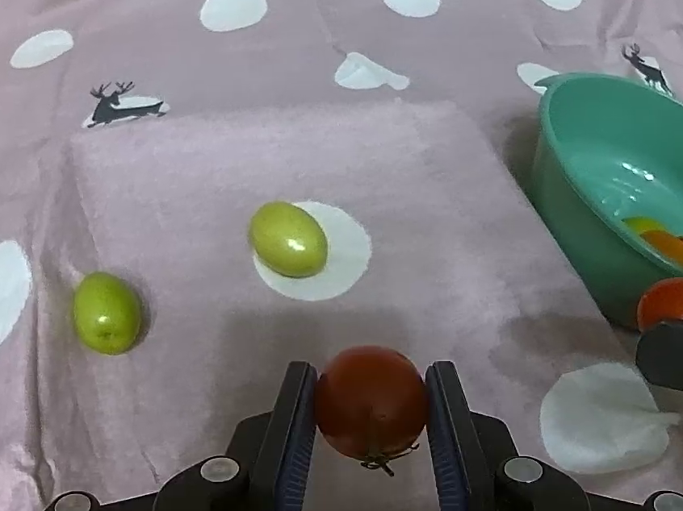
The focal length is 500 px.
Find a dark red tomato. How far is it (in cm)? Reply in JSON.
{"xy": [370, 400], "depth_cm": 10.6}
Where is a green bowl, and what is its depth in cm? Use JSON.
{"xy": [618, 153], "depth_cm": 36.8}
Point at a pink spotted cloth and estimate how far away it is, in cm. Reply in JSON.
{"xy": [326, 22], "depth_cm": 46.1}
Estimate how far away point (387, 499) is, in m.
0.197
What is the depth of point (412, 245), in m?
0.286
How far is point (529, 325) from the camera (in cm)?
25.2
